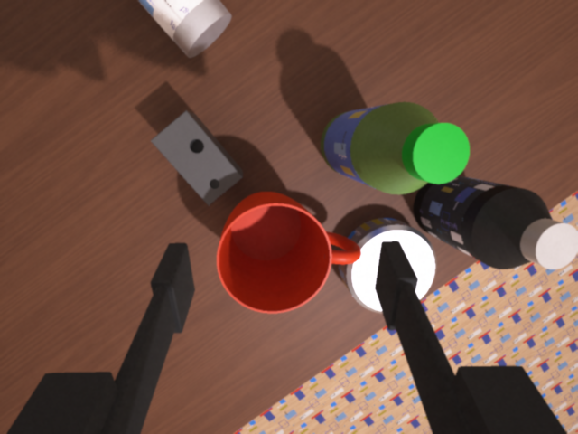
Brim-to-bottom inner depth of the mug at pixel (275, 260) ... 88 mm
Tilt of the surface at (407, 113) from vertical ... 27°
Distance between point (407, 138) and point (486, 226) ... 111 mm
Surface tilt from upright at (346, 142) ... 0°
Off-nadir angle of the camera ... 15°
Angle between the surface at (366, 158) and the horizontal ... 63°
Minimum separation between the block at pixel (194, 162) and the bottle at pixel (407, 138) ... 72 mm
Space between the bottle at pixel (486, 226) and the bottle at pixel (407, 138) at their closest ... 52 mm
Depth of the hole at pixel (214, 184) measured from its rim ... 6 mm
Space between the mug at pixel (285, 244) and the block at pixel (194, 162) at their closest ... 14 mm
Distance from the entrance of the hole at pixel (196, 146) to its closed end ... 16 mm
